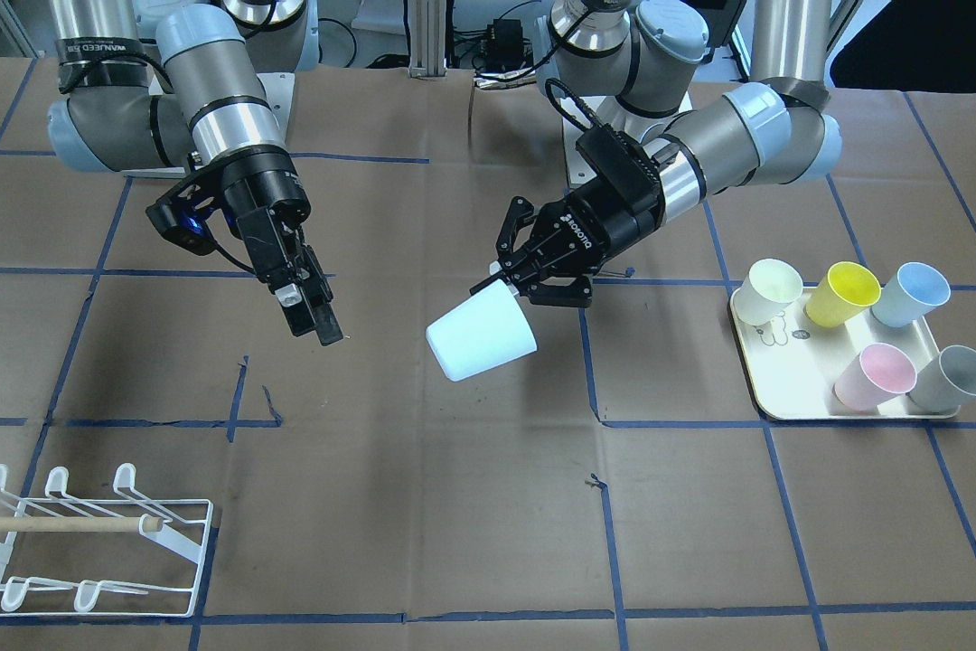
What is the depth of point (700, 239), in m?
1.038
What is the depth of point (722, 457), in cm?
85.0
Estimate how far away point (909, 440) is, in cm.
87.2
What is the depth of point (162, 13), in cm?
88.0
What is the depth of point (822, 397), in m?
0.901
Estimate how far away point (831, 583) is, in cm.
77.3
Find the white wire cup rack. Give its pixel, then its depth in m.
(30, 597), 0.715 m
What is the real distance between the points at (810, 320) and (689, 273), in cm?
18.9
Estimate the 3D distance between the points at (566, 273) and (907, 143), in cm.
97.3
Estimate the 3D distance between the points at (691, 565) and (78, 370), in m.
0.851
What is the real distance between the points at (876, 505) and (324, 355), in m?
0.772
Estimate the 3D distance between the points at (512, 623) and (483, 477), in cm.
17.5
